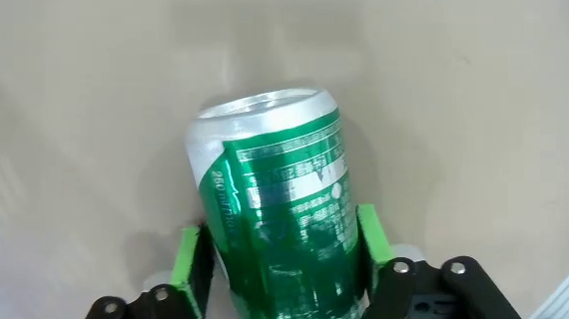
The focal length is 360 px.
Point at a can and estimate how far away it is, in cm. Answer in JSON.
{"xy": [265, 153], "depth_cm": 10.1}
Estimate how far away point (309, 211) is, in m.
0.103
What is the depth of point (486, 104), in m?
0.161
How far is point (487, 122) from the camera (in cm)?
16.2
